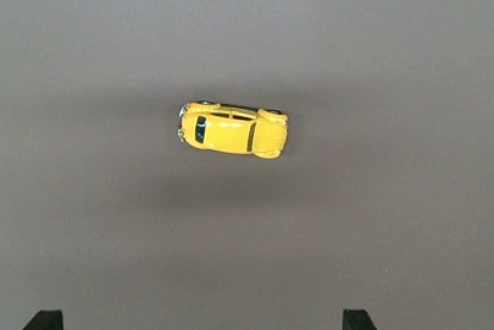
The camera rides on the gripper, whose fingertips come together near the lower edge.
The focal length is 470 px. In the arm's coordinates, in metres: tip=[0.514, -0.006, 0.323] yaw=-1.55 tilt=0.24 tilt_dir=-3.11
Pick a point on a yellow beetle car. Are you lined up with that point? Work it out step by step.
Yellow beetle car: pixel (228, 128)
Going straight down, the gripper lands at: (221, 96)
Gap right in the image ≈ 0.007 m
Gap up in the image ≈ -0.023 m
Image right, in the arm's axes = (cos(yaw), sin(yaw)) = (cos(-1.55), sin(-1.55)) = (0.021, -1.000)
Image up, in the arm's axes = (-sin(yaw), cos(yaw)) = (1.000, 0.021)
Move = gap right × image right + gap up × image up = 0.007 × (0.021, -1.000) + (-0.023) × (1.000, 0.021) = (-0.023, -0.007) m
Target = tip + move = (0.514, -0.006) + (-0.023, -0.007) = (0.491, -0.013) m
Length of the move = √((-0.023)² + (-0.007)²) = 0.024 m
Lined up (within 0.02 m)? 0.024 ≥ 0.02, so no
